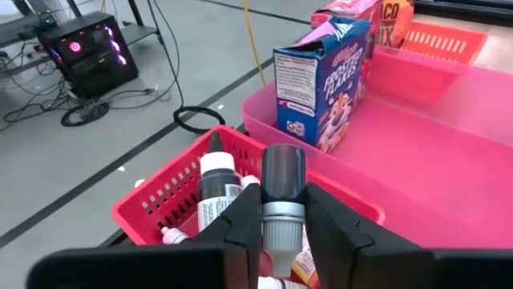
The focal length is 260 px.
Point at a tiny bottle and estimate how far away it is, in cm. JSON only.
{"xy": [220, 181], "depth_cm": 19.1}
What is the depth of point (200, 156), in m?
0.223
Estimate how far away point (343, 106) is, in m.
0.239
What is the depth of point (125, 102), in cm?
187.9
